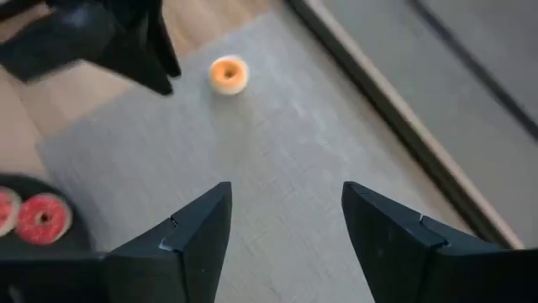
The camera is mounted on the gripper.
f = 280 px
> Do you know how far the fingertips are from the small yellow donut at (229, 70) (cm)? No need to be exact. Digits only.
26
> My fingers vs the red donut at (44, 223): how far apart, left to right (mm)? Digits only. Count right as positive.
-240
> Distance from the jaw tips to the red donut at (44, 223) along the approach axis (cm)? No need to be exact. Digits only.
14
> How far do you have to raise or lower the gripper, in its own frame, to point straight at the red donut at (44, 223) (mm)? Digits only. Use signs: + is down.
110
